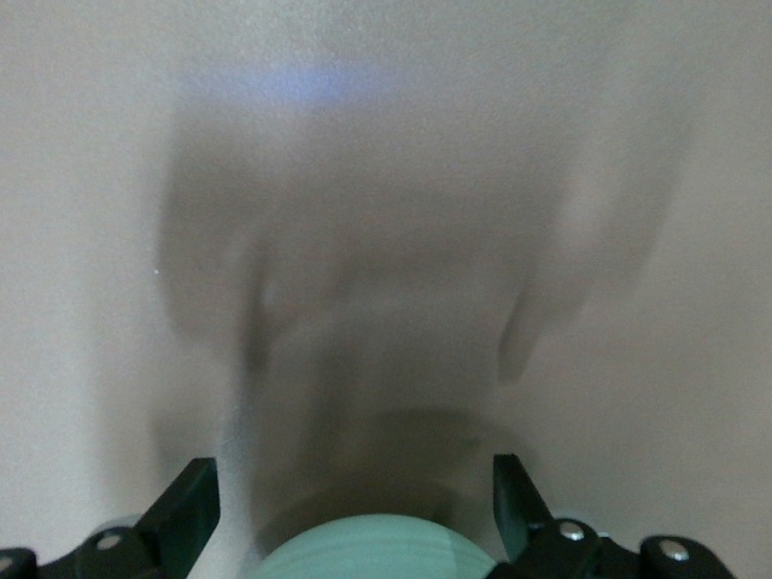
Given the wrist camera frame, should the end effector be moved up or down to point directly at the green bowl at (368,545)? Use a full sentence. For the jaws to point directly at the green bowl, the camera frame direction is down.
